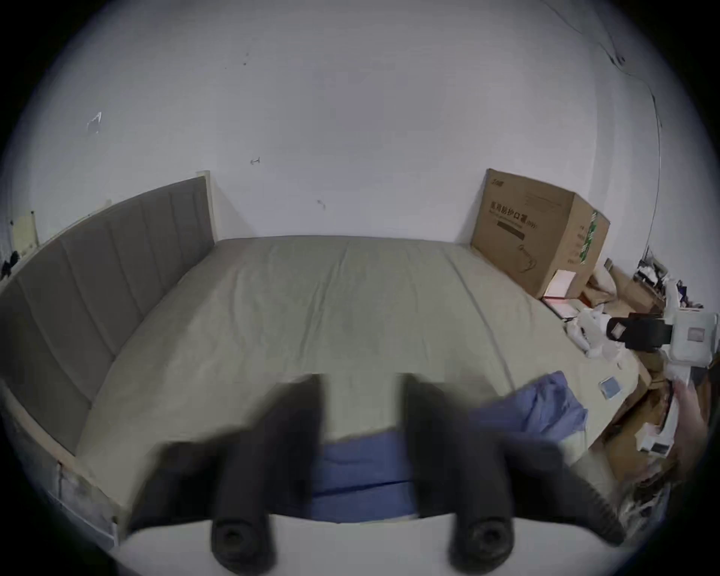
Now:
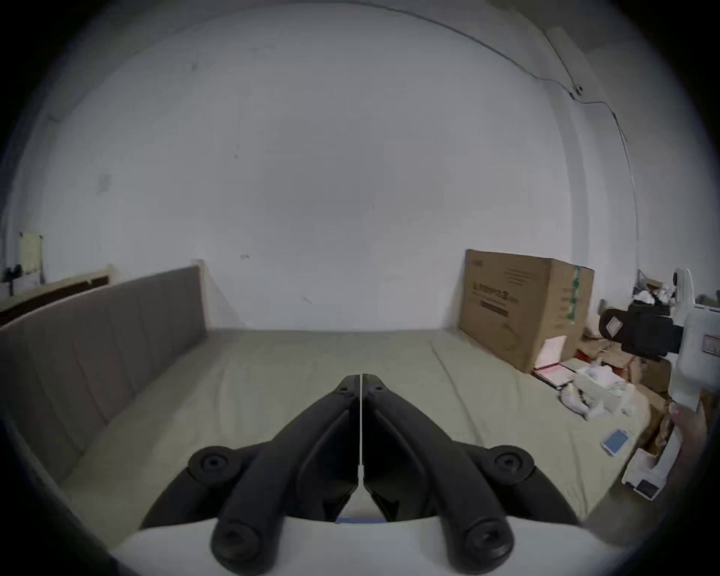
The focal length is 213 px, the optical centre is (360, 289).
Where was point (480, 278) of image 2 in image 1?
[499, 198]
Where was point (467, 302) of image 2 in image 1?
[483, 220]
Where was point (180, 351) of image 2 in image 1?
[189, 266]
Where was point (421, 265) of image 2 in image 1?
[440, 176]
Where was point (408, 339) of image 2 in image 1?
[424, 248]
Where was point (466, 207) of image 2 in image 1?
[491, 128]
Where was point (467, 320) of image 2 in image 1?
[481, 238]
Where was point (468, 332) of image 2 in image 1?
[481, 250]
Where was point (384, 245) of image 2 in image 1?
[405, 151]
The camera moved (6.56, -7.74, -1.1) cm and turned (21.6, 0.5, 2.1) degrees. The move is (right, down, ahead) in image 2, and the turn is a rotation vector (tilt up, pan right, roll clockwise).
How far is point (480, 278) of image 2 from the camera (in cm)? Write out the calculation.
Match in image 1: (499, 198)
Lens distortion: too large to triangulate
Depth ≈ 107.3 cm
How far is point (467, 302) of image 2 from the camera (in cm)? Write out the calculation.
Match in image 1: (483, 220)
Lens distortion: too large to triangulate
Depth ≈ 119.0 cm
